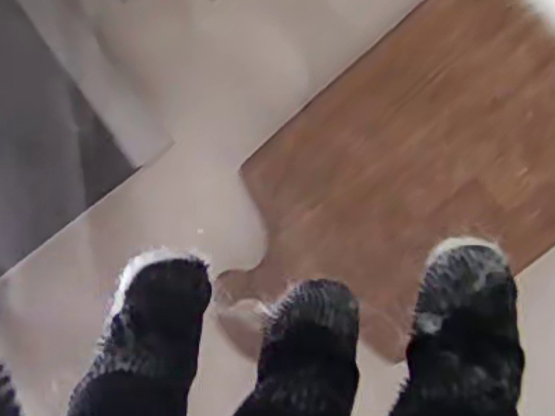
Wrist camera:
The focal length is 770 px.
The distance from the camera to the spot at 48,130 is 54.8 centimetres.
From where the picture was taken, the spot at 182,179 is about 51.6 centimetres away.
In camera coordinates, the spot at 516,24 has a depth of 45.6 centimetres.
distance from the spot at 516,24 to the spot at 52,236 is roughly 33.9 centimetres
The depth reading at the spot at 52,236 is 54.3 centimetres.
